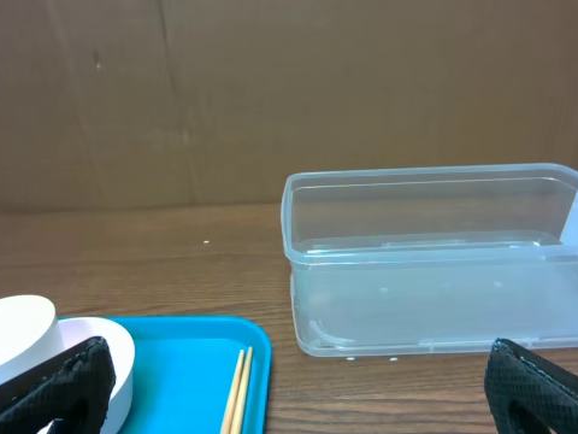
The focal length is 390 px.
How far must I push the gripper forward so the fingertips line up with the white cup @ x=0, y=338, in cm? Roughly 11.7 centimetres.
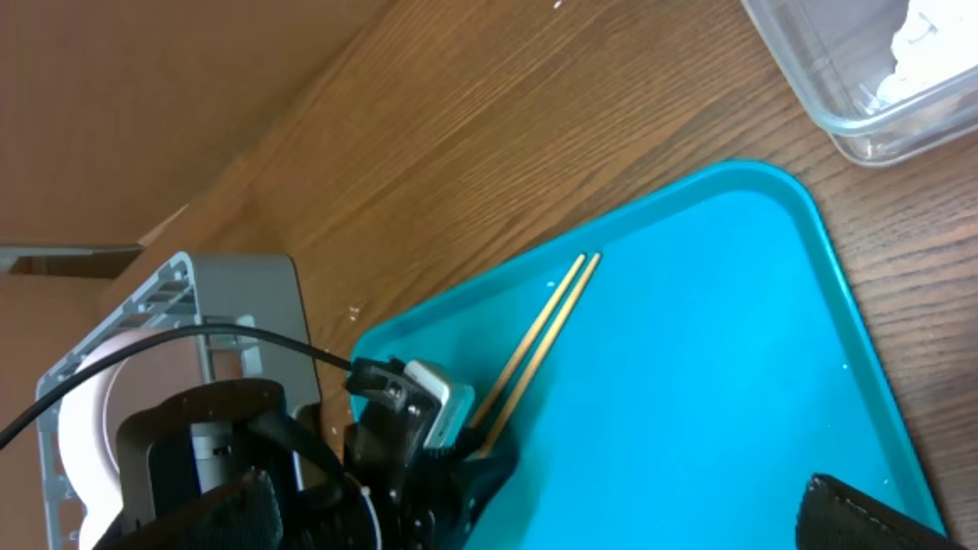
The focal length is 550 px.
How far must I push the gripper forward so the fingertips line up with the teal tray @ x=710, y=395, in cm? Roughly 21.0 centimetres.
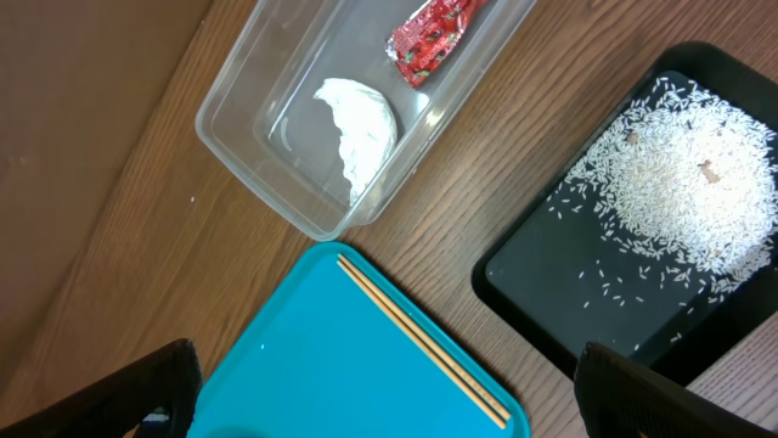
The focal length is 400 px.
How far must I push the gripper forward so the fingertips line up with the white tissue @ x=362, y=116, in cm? Roughly 32.4 centimetres.
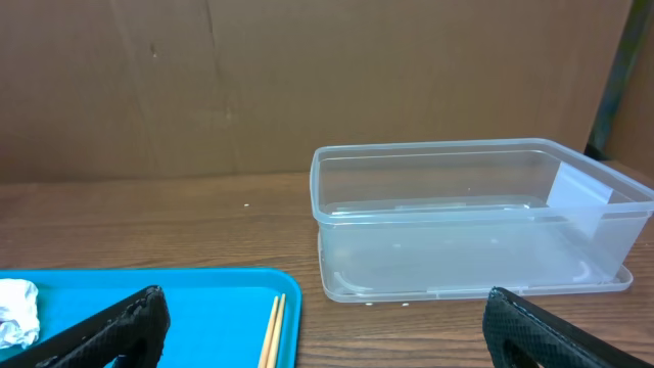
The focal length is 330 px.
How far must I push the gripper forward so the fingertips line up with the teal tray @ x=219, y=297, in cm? Roughly 19.2 centimetres.
